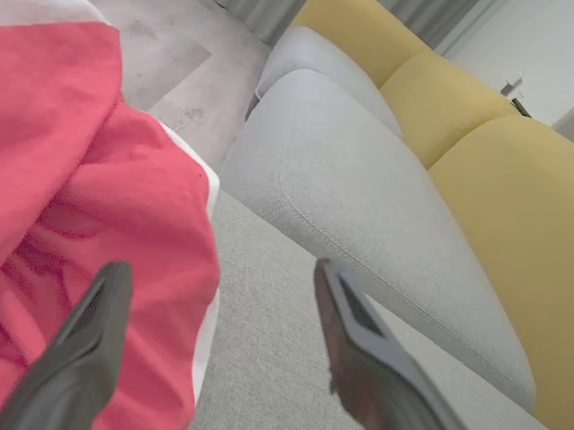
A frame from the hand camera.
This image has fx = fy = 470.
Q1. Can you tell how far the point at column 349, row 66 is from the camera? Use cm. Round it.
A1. Somewhere near 233 centimeters.

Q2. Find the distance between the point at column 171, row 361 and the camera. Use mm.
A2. Around 185 millimeters.

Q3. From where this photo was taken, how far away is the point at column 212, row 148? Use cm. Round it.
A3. It's 145 centimeters away.

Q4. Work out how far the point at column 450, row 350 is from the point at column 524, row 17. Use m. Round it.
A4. 2.53 meters

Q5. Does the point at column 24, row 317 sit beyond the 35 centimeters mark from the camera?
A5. No.

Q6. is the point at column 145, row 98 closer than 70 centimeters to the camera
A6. No.

